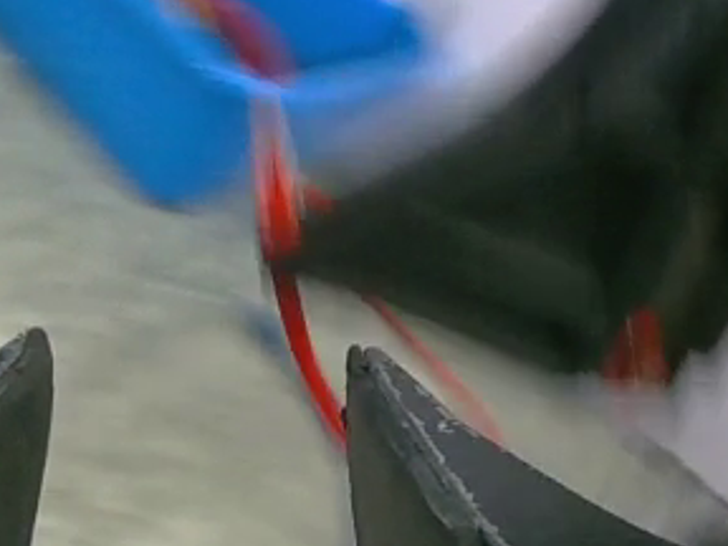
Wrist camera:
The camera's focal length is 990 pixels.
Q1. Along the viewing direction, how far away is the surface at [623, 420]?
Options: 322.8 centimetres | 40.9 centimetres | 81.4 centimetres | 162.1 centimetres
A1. 81.4 centimetres

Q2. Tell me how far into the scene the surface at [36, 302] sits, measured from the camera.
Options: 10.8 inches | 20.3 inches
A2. 20.3 inches

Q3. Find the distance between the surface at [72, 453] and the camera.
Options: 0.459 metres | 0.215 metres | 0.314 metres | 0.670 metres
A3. 0.459 metres

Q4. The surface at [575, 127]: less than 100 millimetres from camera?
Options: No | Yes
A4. No

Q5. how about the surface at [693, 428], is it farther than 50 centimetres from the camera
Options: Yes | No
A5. Yes

